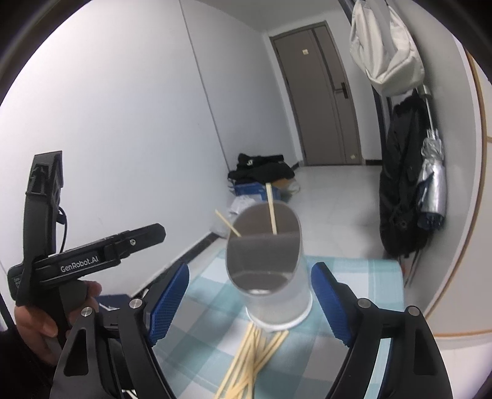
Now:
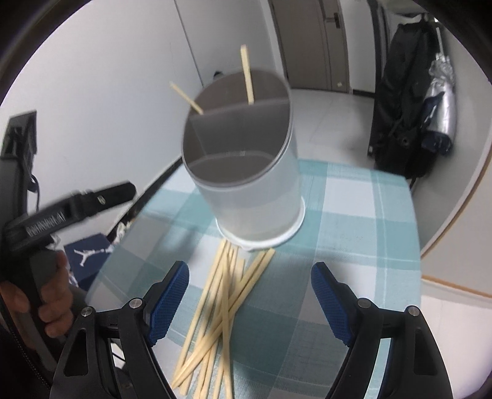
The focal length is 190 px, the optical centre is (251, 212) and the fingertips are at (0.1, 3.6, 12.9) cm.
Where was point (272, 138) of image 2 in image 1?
[288, 261]
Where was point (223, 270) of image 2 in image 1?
[250, 344]
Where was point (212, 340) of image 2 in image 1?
[239, 389]
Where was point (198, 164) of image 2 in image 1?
[238, 277]
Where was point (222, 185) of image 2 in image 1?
[254, 294]
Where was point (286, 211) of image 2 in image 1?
[298, 305]
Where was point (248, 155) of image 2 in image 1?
[273, 274]
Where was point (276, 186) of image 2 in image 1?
[290, 294]
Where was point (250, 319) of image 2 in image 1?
[268, 376]
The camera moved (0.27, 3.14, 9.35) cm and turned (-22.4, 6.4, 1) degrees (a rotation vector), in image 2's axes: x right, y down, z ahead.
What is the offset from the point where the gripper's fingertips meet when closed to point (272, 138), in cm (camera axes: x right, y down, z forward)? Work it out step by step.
Match in image 1: (288, 261)
Lens distortion: too large to triangulate
Depth by eye ≈ 17.3 cm
Right of the camera ≈ 2.0 cm
Down from the camera ≈ -7.2 cm
Offset = (right, down, depth) − fingertips = (2.0, -7.2, 17.3) − (0.1, 3.6, 12.9) = (1.9, -10.8, 4.4) cm
Between the fingers? no
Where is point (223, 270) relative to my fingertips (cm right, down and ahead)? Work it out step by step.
Match in image 1: (250, 344)
Lens distortion: too large to triangulate
Depth by eye ≈ 20.7 cm
Right of the camera ≈ -3.1 cm
Down from the camera ≈ 6.6 cm
Offset = (right, down, depth) − fingertips = (-3.1, 6.6, 20.7) − (0.1, 3.6, 12.9) = (-3.2, 3.0, 7.8) cm
Between the fingers? no
